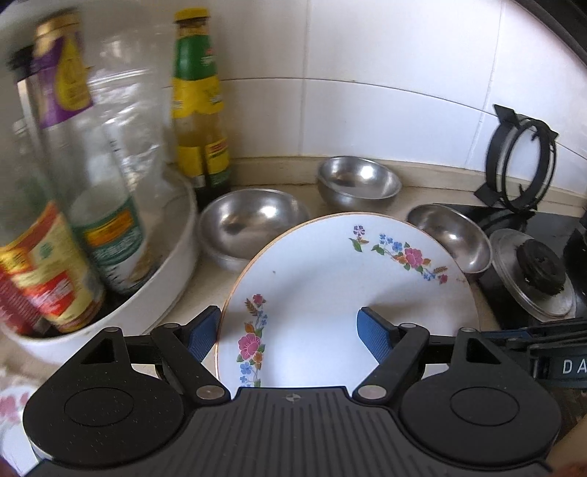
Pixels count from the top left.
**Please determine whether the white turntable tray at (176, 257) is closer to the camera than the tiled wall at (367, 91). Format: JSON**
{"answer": true}

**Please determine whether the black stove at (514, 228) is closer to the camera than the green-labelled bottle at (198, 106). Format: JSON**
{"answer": false}

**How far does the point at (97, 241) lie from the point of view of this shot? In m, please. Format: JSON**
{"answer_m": 0.174}

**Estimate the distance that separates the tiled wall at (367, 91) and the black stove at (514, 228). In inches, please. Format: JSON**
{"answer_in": 14.0}

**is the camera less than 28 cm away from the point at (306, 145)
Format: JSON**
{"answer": false}

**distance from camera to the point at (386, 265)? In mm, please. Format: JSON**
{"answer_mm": 157}

